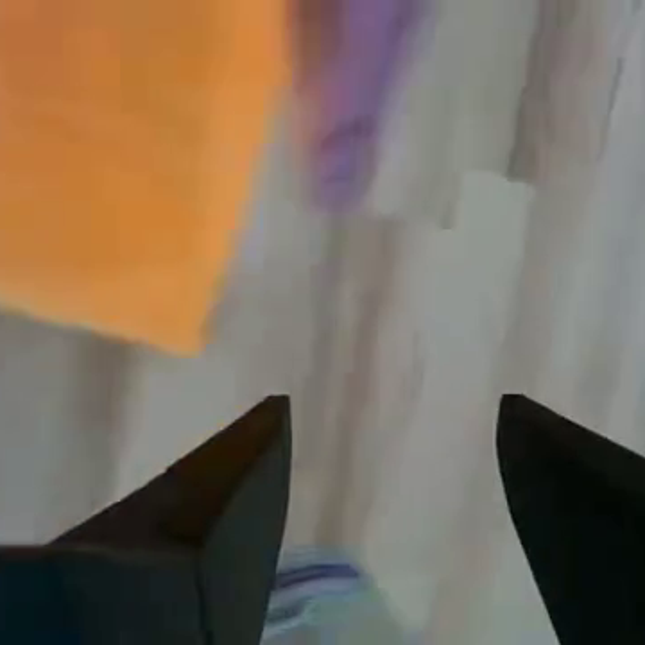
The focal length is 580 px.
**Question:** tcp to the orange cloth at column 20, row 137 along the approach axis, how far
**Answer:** around 5.1 in

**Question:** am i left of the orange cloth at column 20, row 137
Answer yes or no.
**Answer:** no

